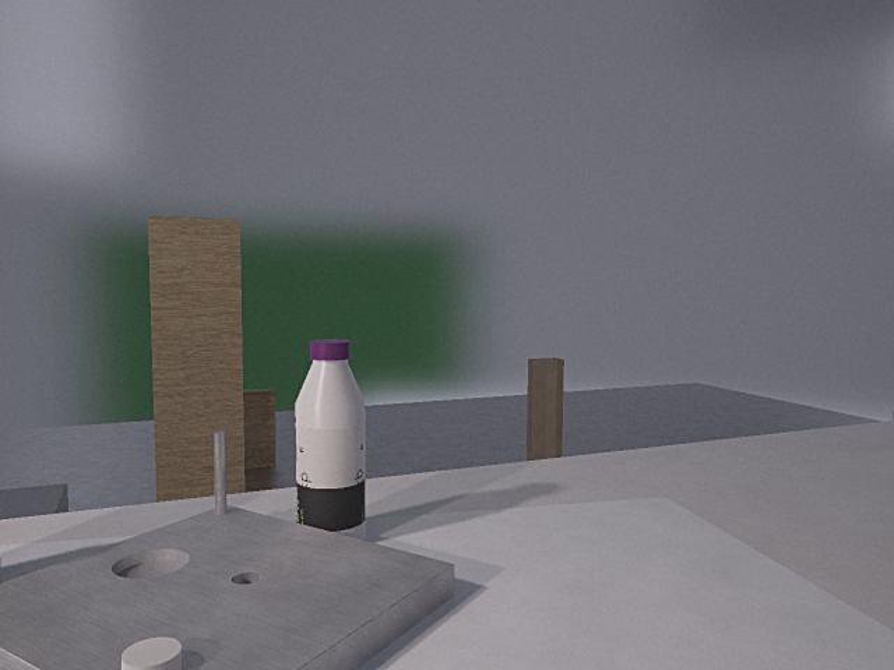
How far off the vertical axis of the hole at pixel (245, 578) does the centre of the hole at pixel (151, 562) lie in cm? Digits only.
7.0
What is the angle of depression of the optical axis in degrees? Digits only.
5
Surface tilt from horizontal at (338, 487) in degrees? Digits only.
90
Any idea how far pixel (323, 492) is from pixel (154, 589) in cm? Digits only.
13.7
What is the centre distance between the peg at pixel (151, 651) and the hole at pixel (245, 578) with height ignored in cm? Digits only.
10.0
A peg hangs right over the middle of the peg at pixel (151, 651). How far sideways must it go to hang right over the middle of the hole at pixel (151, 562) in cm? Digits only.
13.0
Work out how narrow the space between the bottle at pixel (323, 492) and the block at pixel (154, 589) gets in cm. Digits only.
0.6
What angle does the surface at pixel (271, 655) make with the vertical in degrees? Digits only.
90
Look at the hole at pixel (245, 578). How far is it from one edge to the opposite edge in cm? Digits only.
1.7
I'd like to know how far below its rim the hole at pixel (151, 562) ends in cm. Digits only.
0.8
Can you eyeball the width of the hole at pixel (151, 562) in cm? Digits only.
4.6
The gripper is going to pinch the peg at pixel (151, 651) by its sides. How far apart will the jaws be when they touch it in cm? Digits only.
2.6
